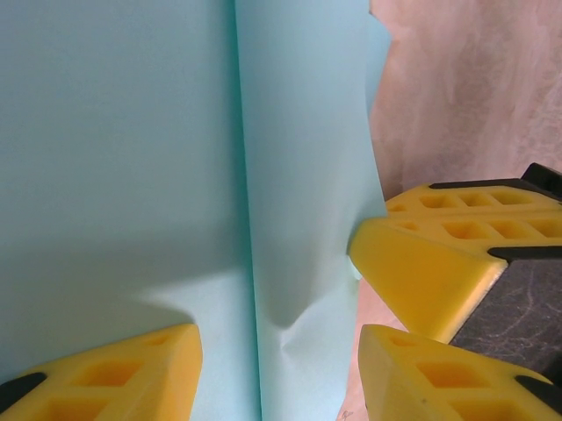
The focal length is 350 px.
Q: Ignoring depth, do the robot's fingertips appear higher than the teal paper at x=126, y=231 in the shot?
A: No.
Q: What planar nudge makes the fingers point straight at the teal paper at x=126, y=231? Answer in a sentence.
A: Getting the TCP in line with the teal paper at x=126, y=231 takes 3.2 cm left and 3.7 cm up.
